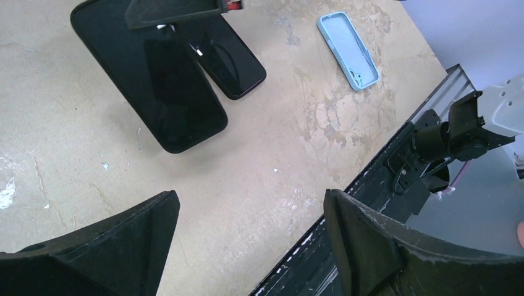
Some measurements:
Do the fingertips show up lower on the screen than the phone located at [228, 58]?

yes

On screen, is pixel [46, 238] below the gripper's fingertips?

yes

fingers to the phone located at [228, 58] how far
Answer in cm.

28.0 centimeters

